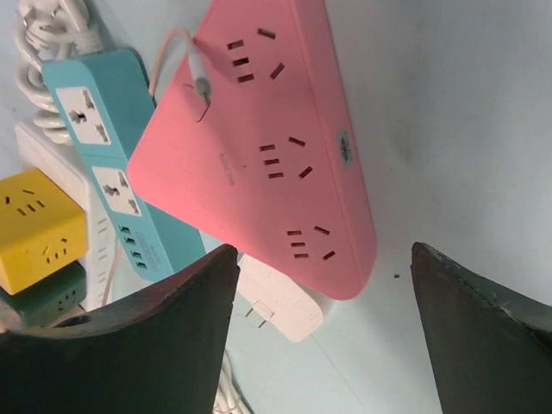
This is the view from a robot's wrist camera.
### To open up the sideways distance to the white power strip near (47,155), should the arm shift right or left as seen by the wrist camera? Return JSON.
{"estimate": "right"}

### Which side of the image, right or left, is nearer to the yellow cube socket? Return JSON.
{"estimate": "left"}

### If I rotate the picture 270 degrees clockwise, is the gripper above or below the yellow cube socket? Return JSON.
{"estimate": "above"}

